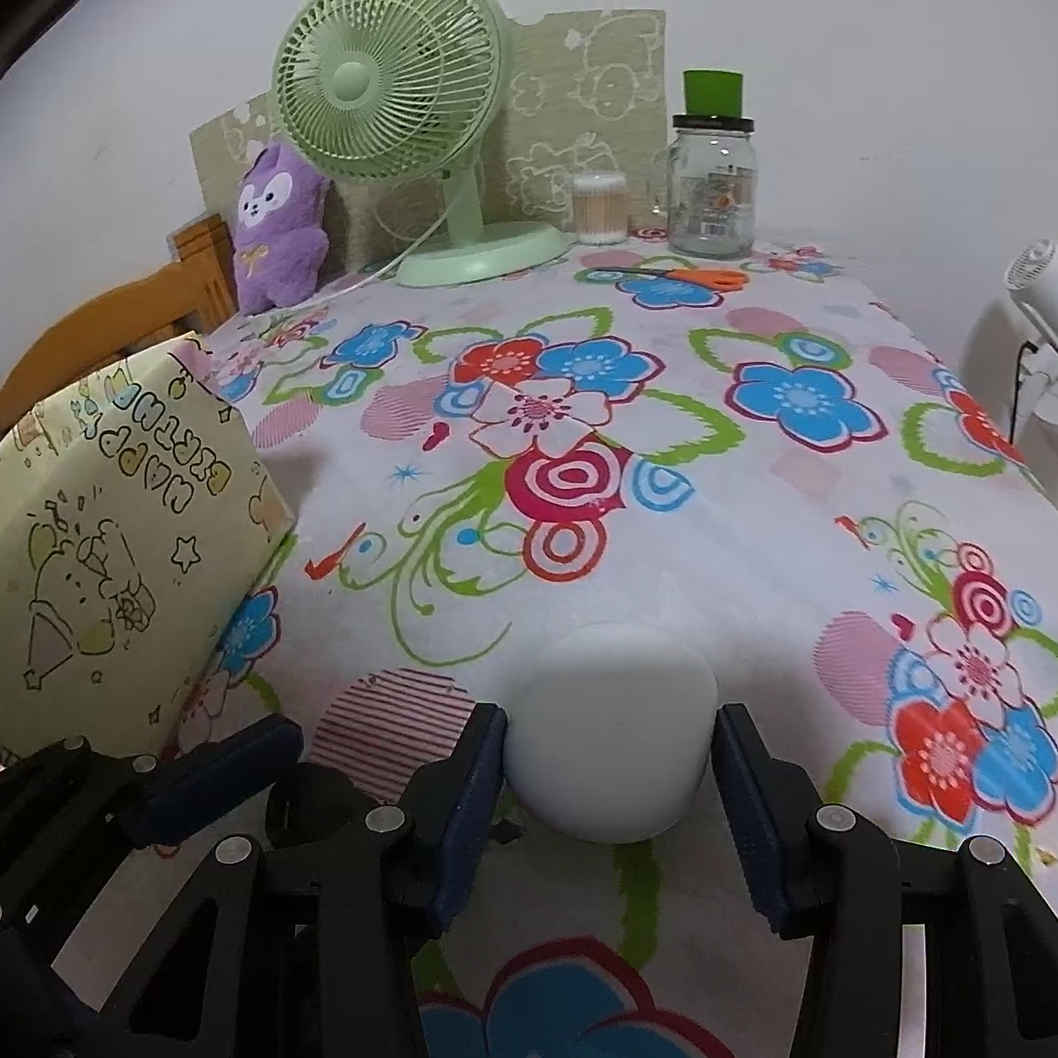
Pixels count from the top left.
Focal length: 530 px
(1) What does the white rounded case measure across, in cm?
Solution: 4.5 centimetres
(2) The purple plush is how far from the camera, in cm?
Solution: 38.7 centimetres
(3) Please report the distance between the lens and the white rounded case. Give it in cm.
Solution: 10.8 centimetres
